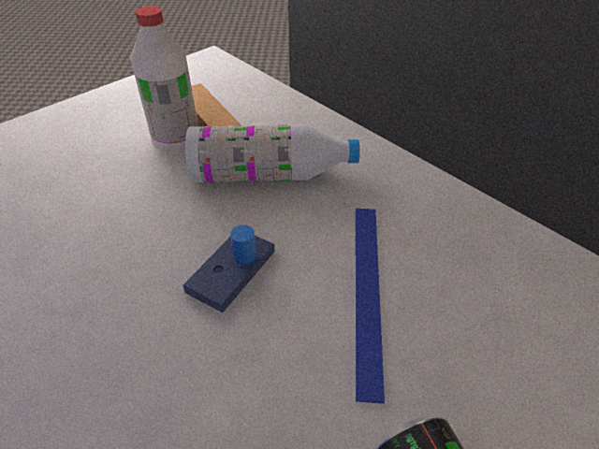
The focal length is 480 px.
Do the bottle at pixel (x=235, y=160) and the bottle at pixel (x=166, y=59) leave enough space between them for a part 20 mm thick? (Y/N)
Y

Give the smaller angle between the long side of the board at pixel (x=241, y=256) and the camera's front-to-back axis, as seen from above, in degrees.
31

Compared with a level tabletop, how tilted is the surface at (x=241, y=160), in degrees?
67

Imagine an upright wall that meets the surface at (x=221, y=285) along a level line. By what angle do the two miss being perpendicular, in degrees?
0

